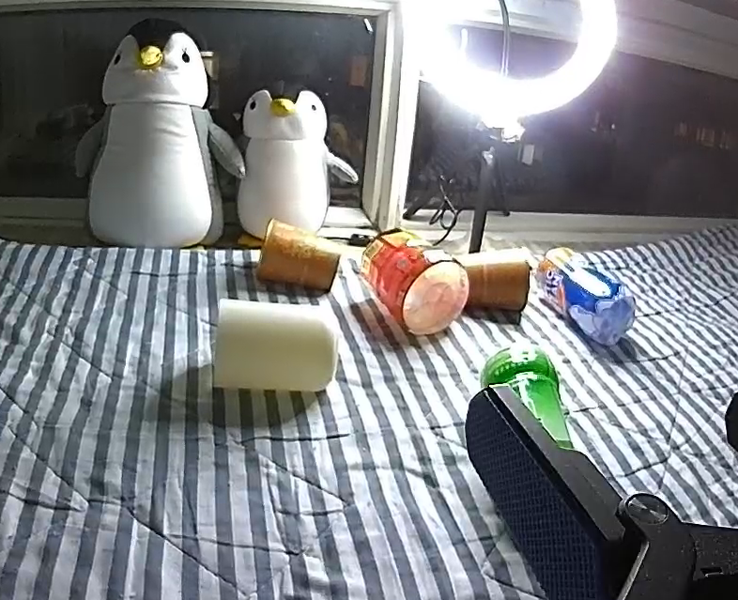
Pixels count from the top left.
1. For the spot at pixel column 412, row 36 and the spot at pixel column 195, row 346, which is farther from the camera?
spot at pixel column 412, row 36
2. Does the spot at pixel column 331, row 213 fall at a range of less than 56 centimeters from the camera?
no
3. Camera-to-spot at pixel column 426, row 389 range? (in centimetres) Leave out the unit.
51.8
